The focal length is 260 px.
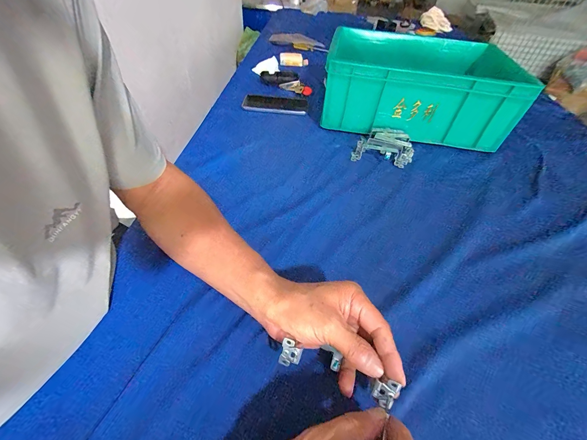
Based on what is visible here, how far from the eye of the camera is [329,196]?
0.630 meters

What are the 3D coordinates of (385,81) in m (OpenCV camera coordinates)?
(0.180, -0.273, 0.517)

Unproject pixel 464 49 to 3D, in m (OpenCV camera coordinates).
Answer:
(0.441, -0.442, 0.681)

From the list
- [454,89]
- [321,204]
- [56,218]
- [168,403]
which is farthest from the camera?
[321,204]

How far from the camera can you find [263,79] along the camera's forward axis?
78.6 cm

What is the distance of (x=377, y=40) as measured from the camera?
2.482 ft

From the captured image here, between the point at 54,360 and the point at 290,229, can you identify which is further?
the point at 290,229

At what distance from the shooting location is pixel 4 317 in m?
0.200

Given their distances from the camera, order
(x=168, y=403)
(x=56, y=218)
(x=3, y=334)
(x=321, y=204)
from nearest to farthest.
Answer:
(x=3, y=334) → (x=56, y=218) → (x=168, y=403) → (x=321, y=204)

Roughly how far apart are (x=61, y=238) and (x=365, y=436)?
305 mm

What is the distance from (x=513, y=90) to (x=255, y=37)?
1262 millimetres

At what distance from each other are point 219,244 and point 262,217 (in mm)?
355

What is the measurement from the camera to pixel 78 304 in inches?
10.47

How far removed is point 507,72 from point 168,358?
0.899 meters

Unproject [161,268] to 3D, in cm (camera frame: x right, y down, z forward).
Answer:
(-17.9, 6.6, 35.7)

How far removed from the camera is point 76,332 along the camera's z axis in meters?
0.261

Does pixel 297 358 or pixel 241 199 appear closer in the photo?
pixel 297 358

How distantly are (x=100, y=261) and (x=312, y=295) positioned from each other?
0.235 metres

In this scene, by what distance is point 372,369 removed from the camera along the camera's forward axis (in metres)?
0.232

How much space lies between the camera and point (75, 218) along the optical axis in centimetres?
25.1

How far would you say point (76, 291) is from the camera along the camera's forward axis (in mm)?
263

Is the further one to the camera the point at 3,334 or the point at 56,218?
the point at 56,218

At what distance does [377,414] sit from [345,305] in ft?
0.278
